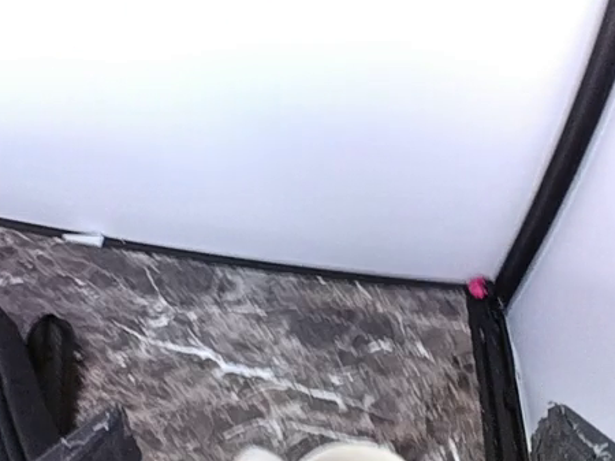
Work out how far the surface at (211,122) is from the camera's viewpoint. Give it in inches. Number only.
19.7

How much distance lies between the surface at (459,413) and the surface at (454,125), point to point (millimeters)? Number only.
309

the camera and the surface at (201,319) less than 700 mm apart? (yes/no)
Yes.

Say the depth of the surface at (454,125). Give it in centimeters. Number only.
46.9

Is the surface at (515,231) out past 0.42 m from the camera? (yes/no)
Yes.

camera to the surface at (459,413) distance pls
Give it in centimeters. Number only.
45.8

